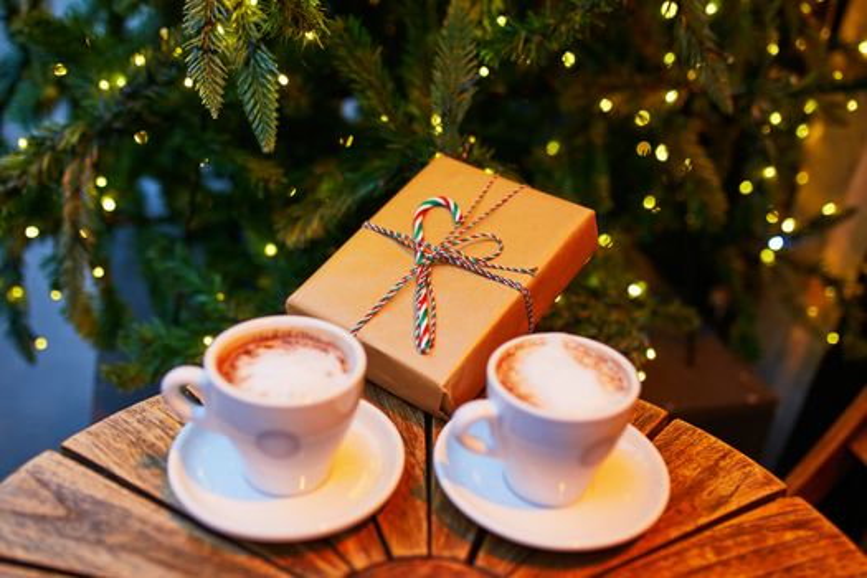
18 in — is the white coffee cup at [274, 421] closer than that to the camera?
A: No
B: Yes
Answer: A
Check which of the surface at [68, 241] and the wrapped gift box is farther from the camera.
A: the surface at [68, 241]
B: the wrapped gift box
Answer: A
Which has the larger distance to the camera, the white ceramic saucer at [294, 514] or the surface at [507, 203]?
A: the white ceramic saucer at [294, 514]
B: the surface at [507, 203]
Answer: B
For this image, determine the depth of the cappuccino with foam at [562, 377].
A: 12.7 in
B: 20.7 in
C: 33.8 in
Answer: C
